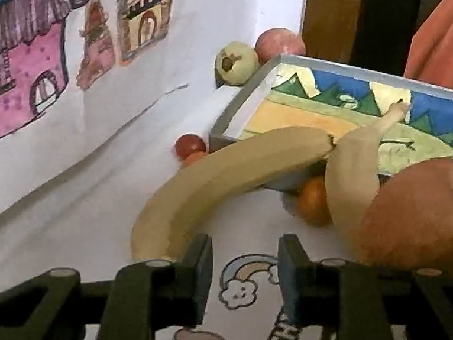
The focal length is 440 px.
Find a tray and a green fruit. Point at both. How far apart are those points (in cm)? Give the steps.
Tray: pixel (241, 113), depth ≈ 42.1 cm
Green fruit: pixel (236, 62), depth ≈ 50.7 cm
Difference across the image ≈ 6.4 cm
Depth difference = 50.7 − 42.1 = 8.6 cm
Straight-line distance = √(difference across the image² + depth difference²) = √(6.4² + 8.6²) = 10.7 cm
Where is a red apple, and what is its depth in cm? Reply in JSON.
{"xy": [280, 42], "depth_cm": 56.3}
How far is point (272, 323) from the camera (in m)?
0.226
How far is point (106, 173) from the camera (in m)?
0.330
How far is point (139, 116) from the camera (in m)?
0.379
